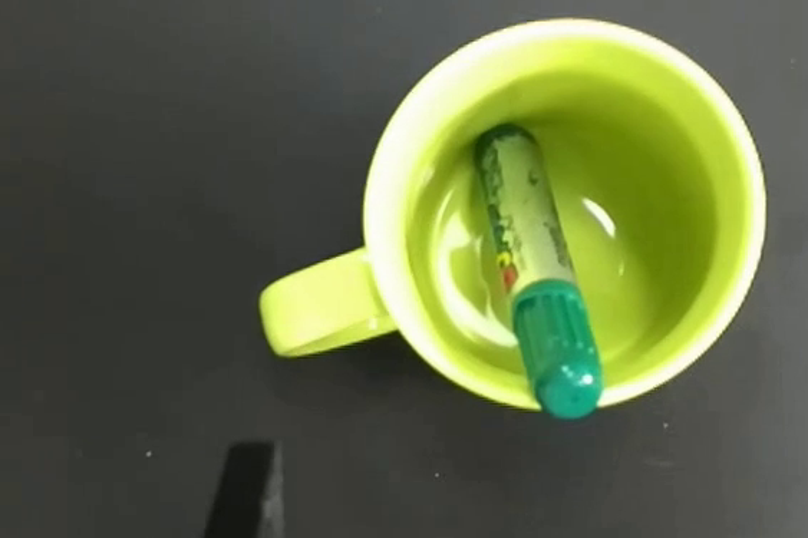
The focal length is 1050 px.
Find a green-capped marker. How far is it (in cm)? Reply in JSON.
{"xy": [560, 357], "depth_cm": 21.7}
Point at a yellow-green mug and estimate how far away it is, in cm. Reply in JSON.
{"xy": [630, 116], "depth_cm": 26.3}
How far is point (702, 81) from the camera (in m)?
0.223
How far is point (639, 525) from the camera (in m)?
0.323
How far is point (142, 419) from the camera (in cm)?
34.6
